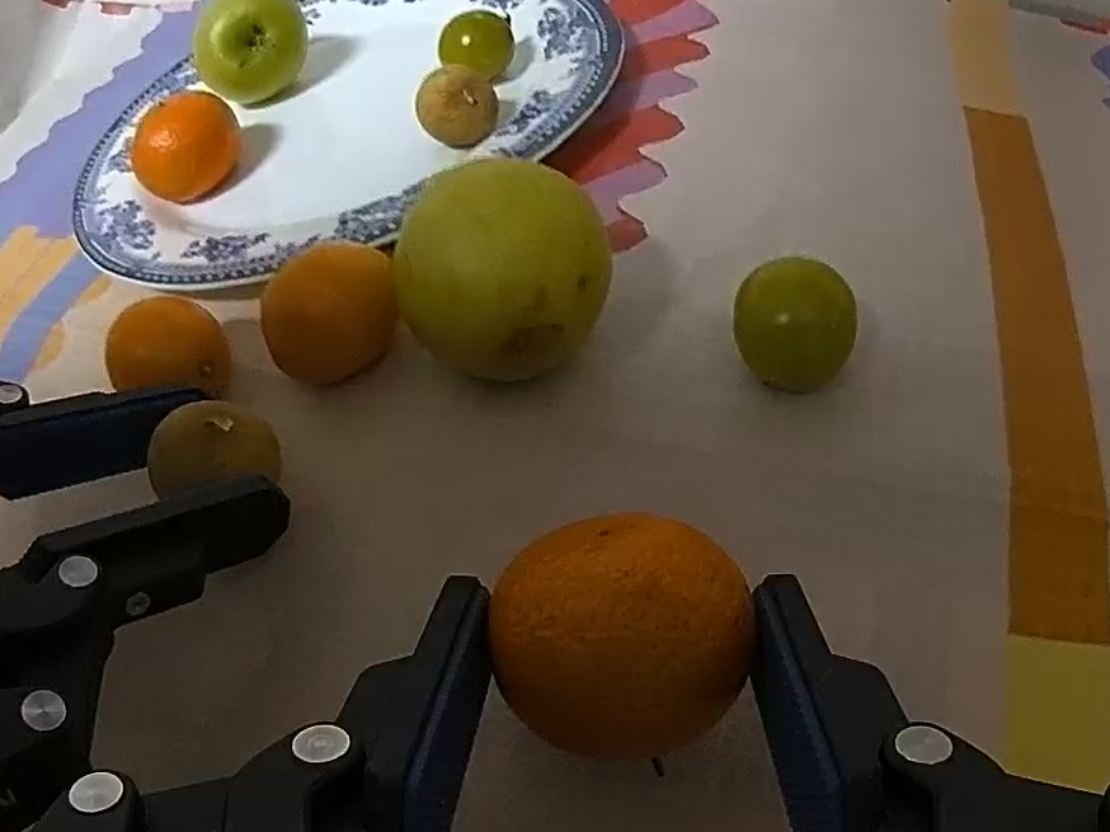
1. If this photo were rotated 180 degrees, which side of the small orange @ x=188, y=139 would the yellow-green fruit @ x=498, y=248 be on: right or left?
left
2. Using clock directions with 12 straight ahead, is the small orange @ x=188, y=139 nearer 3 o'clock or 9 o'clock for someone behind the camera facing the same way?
9 o'clock
